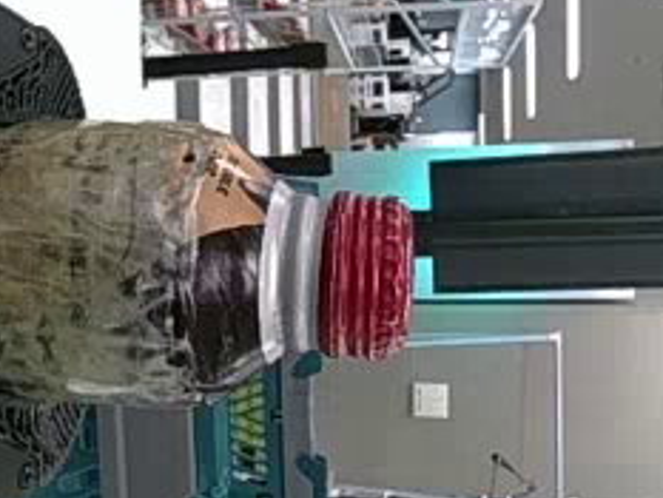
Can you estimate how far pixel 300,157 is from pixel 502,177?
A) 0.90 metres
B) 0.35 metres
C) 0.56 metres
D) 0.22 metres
C

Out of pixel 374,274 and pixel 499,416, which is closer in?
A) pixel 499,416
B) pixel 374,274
B

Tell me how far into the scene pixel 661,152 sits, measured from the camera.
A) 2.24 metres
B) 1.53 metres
B

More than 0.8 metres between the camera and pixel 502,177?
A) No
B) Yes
B

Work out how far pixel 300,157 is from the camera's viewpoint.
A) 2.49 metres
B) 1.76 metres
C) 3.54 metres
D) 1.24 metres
B

